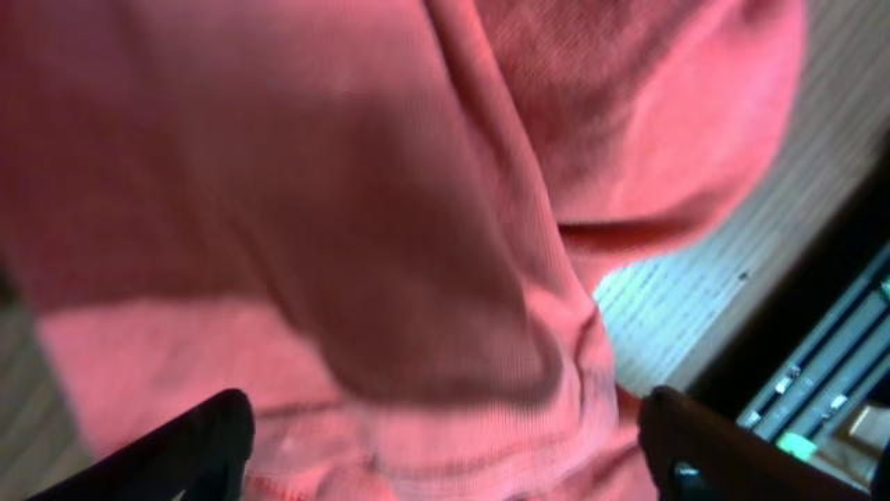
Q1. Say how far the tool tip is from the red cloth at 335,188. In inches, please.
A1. 2.7 inches

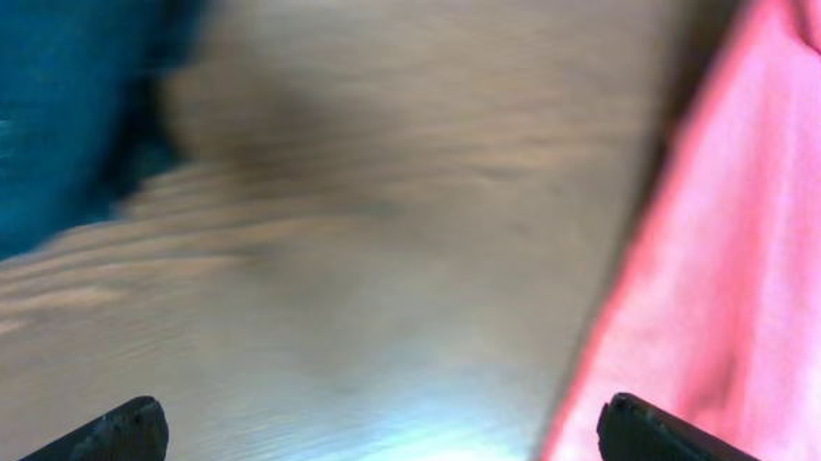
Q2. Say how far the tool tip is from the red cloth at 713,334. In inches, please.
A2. 12.4 inches

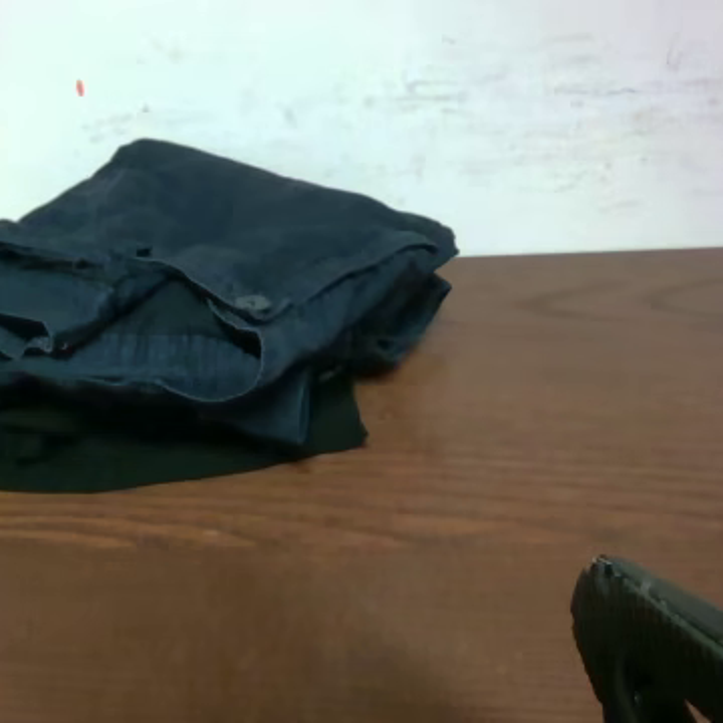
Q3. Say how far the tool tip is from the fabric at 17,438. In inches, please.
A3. 12.3 inches

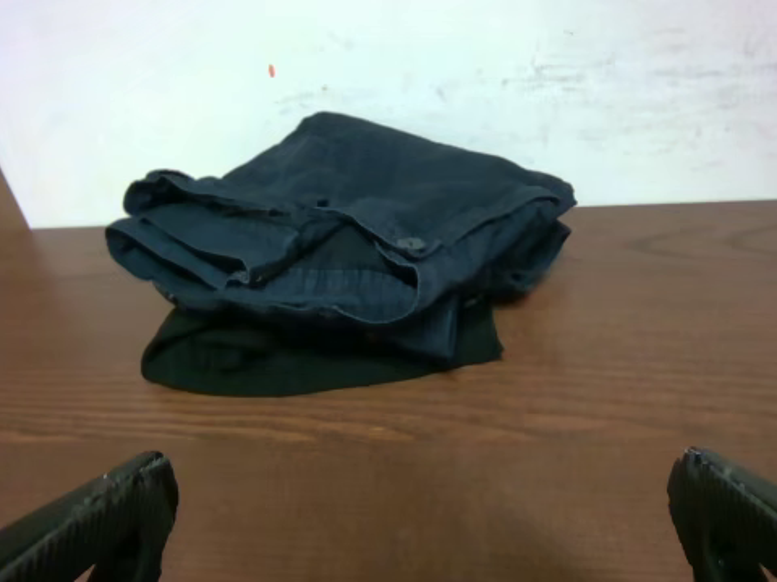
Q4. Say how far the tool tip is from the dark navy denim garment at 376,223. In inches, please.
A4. 9.5 inches

